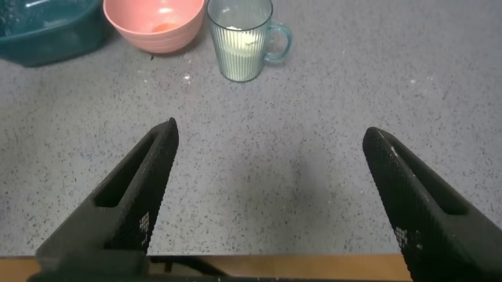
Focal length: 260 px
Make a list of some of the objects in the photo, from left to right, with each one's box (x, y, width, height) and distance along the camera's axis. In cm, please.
1. teal plastic container: [0, 0, 112, 67], 32.9 cm
2. pink bowl: [104, 0, 101, 53], 44.0 cm
3. clear glass mug: [207, 0, 85, 82], 30.2 cm

